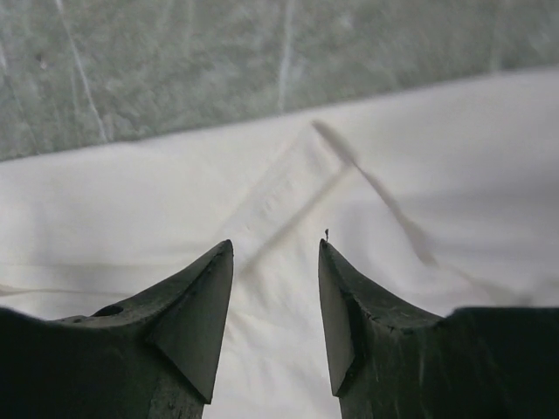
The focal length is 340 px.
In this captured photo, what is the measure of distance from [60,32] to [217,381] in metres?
0.325

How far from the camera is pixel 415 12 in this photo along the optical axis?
179mm

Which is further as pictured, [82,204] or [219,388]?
[82,204]

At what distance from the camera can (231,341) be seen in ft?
0.905

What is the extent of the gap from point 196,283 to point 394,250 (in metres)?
0.142

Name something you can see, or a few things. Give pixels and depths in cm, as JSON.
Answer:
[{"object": "cream t-shirt", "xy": [131, 209], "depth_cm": 29.5}]

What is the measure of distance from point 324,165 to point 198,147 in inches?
3.85

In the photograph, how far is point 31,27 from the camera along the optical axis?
302mm

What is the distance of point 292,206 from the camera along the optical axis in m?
0.229

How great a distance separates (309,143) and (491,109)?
0.329 feet

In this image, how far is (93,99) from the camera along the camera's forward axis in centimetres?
28.9

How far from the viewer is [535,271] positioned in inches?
6.99

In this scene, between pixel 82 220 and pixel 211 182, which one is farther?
pixel 82 220

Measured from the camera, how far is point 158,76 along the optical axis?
0.255m

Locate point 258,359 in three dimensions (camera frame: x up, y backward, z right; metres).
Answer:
(-0.119, -0.268, -0.022)

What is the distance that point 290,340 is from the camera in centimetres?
25.2

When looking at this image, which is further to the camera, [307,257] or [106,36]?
[106,36]

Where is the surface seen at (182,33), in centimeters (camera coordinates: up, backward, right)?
(12.3, -23.9, -7.3)
